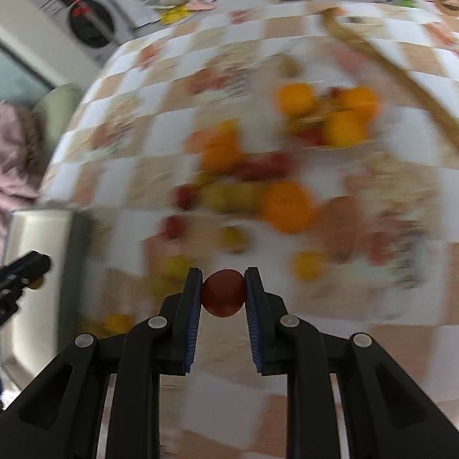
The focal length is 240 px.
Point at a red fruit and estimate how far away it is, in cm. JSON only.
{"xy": [224, 288], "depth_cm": 10.7}
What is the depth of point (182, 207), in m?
0.213
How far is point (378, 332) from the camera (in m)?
0.132
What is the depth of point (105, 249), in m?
0.249
